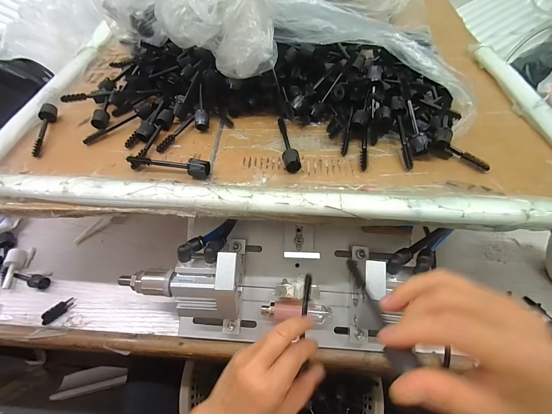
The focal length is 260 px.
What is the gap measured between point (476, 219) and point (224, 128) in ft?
0.909

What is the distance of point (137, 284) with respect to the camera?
284 millimetres

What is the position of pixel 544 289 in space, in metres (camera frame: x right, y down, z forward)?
(0.358, 0.110, 0.347)

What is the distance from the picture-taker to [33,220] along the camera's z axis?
0.423m

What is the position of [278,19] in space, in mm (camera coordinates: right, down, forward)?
(3, -214, 298)

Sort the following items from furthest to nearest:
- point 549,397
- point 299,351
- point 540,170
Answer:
point 540,170 → point 299,351 → point 549,397

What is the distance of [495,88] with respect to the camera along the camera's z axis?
35.9 centimetres

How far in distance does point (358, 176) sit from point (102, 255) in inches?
15.11

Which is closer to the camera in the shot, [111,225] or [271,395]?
[271,395]

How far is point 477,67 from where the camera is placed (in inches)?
15.51

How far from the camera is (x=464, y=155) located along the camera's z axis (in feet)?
0.886

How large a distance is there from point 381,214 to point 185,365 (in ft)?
1.355

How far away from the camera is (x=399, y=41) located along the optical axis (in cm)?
25.8

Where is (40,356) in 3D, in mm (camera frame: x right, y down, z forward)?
(-649, 413, 718)

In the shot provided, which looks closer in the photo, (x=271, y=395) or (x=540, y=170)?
(x=271, y=395)

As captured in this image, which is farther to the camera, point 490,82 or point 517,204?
point 490,82

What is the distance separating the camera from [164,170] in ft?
0.916

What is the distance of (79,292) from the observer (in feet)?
1.172

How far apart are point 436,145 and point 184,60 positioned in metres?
0.326

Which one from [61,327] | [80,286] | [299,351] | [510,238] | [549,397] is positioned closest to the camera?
[549,397]

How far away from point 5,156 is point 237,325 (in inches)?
12.99

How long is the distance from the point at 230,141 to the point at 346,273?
0.702ft

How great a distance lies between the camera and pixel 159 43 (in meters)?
0.360
